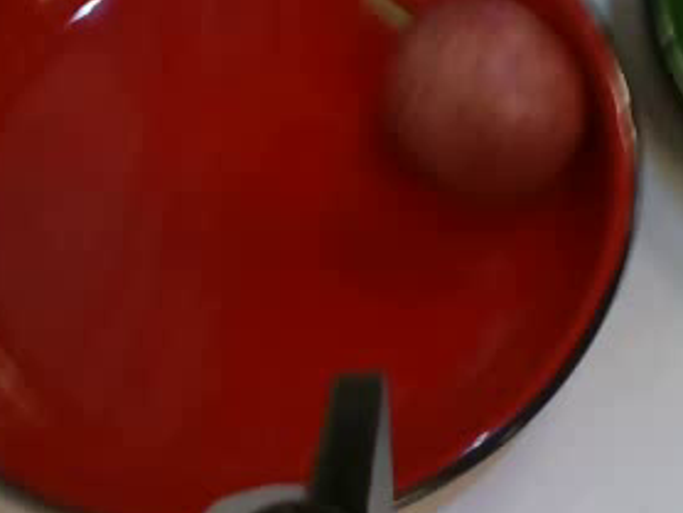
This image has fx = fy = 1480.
**Question:** What's the straight distance from point column 379, row 276 over to point column 99, row 352? [m]
**Answer:** 0.089 meters

**Question:** How far is point column 160, row 268 to point column 544, row 403? [m]
**Answer:** 0.132 meters

**Question:** please estimate depth for point column 544, row 403
[m]
**Answer:** 0.425 meters

**Question:** How far into the scene is point column 99, row 352, counting from the camera? [m]
**Answer:** 0.463 meters

